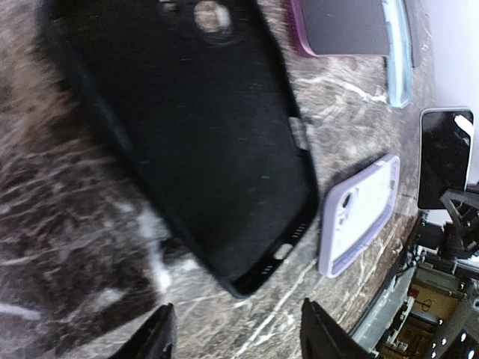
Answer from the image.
- the black phone case at pixel x=195, y=105 above/below tool axis (wrist cam): 3 inches up.
- forward distance from fingertips along the approach axis to the black phone case at pixel x=195, y=105: 1 inch.
